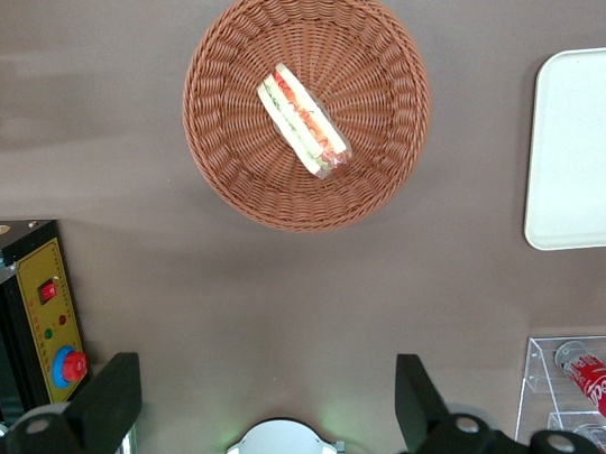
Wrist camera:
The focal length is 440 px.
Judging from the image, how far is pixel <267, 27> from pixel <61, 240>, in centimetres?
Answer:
42.1 centimetres
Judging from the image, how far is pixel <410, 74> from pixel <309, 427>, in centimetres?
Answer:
57.6 centimetres
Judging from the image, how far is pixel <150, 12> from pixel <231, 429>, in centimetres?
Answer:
64.9 centimetres
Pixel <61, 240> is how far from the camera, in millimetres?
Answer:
633 millimetres
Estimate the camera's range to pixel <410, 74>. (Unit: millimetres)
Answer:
498 millimetres
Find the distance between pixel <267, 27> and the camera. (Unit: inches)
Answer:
20.4 inches
